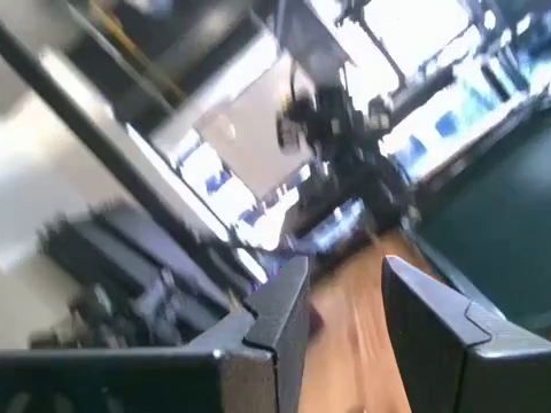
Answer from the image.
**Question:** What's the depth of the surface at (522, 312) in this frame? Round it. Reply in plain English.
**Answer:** Measured from the camera, the surface at (522, 312) is 13 in away.

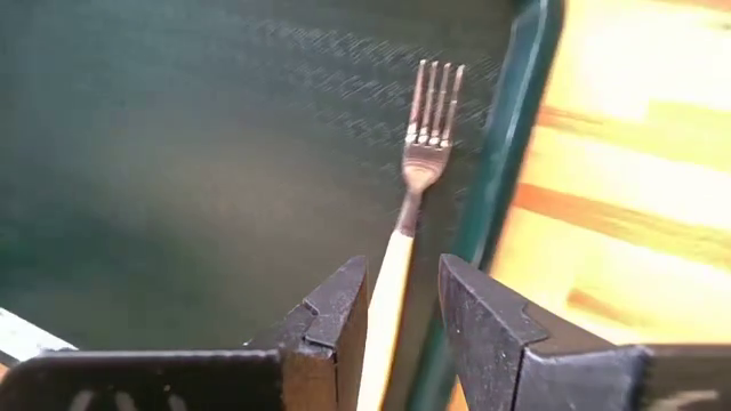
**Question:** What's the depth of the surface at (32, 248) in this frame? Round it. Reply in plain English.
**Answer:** Measured from the camera, the surface at (32, 248) is 12 in away.

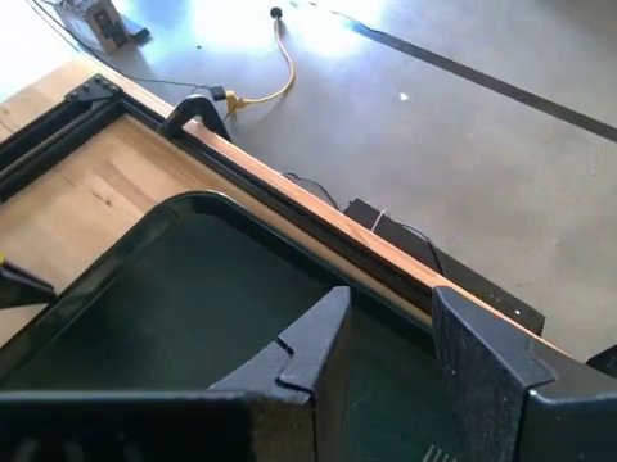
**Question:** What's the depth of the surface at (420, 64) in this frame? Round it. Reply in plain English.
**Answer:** Measured from the camera, the surface at (420, 64) is 73 in away.

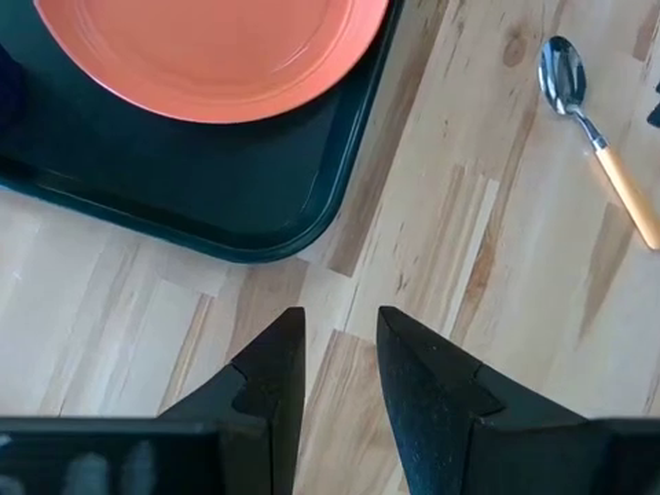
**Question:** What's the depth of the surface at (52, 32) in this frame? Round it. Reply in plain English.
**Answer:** Measured from the camera, the surface at (52, 32) is 11 in away.

